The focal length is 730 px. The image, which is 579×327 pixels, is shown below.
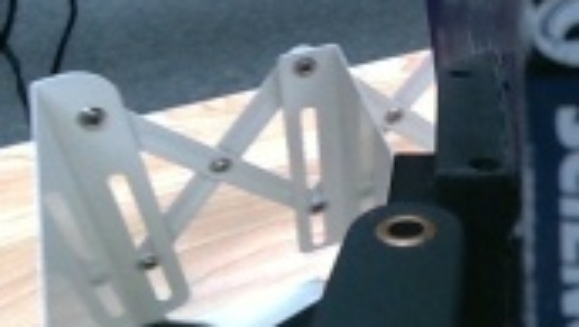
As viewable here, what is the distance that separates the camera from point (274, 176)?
13.25 inches

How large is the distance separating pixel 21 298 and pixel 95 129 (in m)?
0.163

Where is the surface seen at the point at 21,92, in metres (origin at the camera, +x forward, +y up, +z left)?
(1.413, 0.131, 0.459)

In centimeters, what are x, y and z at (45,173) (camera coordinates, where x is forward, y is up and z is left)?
(26.0, -0.2, 7.6)

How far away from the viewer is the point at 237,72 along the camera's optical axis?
1.402m

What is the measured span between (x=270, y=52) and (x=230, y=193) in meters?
1.022

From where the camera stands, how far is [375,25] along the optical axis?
1.458 metres

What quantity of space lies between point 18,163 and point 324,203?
0.681ft

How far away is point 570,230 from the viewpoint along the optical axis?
0.157 feet

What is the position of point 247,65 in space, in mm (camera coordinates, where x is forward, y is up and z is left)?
(1408, 184, 74)

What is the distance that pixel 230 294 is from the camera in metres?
0.396

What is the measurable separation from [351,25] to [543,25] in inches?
57.01

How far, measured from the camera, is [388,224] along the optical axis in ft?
0.252

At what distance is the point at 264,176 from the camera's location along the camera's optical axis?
0.335m

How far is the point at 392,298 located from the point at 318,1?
1.494m

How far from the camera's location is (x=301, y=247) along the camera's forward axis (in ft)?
1.239

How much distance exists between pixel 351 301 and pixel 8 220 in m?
0.410

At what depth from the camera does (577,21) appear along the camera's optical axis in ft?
0.143
